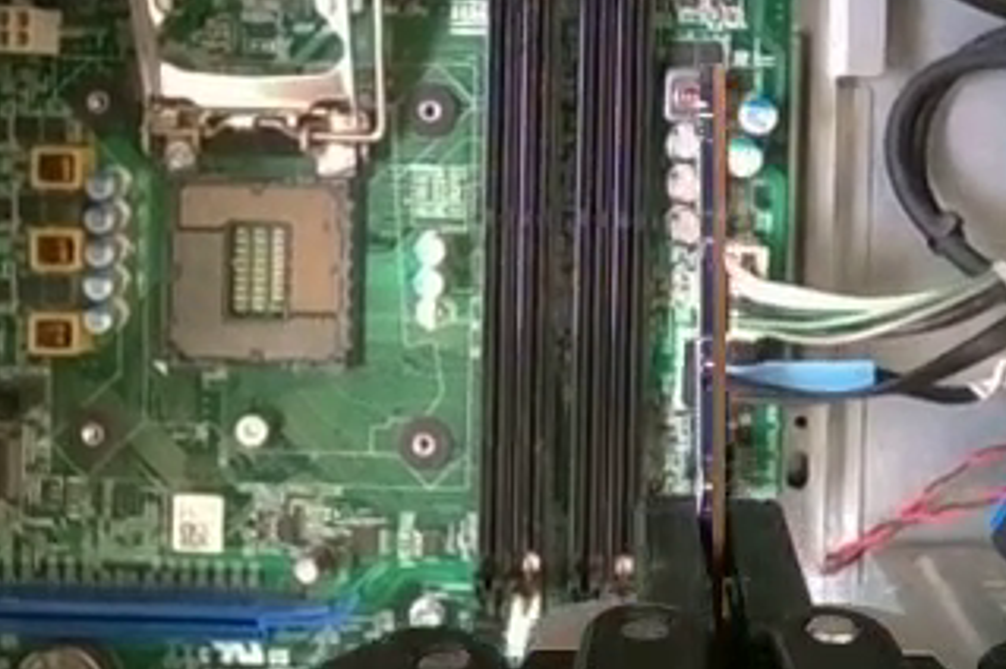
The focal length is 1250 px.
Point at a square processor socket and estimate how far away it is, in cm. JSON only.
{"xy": [257, 247], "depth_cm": 27.9}
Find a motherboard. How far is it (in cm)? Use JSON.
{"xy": [115, 430], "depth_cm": 28.1}
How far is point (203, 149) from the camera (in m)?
0.277
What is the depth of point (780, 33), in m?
0.279
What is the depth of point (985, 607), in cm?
25.4
